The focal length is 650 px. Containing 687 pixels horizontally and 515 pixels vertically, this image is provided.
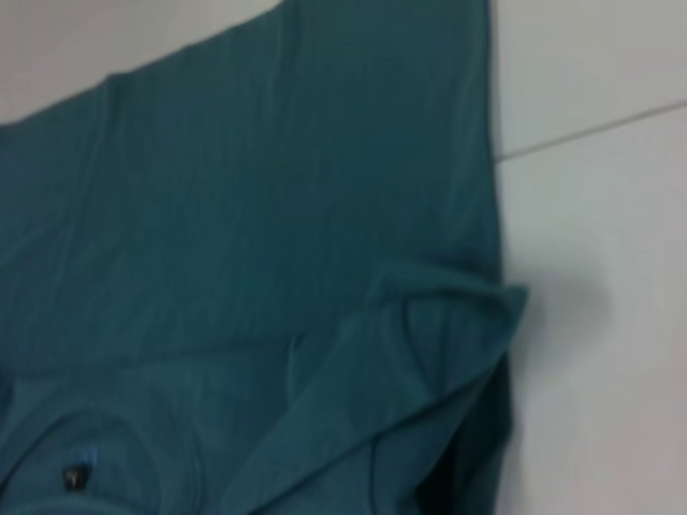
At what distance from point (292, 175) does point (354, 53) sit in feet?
0.330

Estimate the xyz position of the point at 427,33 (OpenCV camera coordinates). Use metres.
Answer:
(0.050, -0.147, 0.425)

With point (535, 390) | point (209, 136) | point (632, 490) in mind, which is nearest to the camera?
point (632, 490)

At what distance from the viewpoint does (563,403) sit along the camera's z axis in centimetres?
27.8

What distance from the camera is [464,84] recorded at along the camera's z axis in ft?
1.278

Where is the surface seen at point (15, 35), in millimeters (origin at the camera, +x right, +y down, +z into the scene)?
(-388, -260, 759)

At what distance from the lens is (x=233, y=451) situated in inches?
13.66

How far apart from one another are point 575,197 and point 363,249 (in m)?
0.116

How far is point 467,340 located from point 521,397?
3.4 centimetres

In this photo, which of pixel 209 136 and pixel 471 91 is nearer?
pixel 471 91

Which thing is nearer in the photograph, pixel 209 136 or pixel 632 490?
pixel 632 490

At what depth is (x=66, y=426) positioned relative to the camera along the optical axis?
42.1cm

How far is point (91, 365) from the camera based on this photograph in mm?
435

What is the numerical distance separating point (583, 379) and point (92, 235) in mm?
378

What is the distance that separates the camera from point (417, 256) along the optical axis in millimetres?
346

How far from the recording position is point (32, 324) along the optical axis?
1.599 feet

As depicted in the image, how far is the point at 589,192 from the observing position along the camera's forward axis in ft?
1.042

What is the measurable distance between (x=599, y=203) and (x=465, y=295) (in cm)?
7.8

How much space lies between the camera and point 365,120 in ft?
1.363

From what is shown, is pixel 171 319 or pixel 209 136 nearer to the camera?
pixel 171 319

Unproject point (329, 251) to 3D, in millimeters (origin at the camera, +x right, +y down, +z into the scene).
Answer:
(-12, -5, 380)

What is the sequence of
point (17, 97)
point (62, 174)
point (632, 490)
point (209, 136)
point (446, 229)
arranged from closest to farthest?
point (632, 490) → point (446, 229) → point (209, 136) → point (62, 174) → point (17, 97)

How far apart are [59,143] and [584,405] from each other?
20.03 inches
